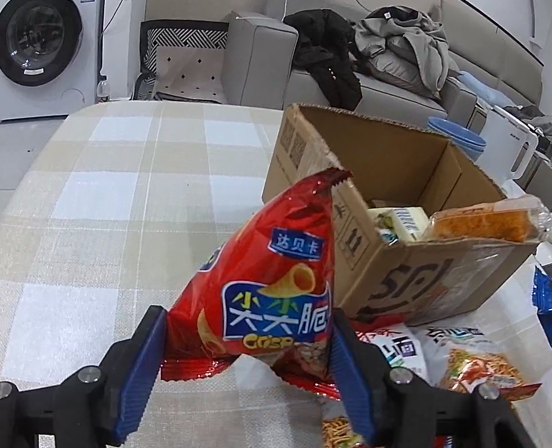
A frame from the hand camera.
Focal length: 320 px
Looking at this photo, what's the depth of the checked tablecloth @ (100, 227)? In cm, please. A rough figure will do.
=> 28
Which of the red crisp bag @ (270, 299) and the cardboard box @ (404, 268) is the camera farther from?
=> cardboard box
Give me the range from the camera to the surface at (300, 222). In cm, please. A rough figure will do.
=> 10
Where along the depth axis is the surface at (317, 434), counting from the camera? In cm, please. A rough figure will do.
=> 19
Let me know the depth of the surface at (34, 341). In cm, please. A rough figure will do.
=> 17
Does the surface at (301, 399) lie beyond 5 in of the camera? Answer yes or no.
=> yes
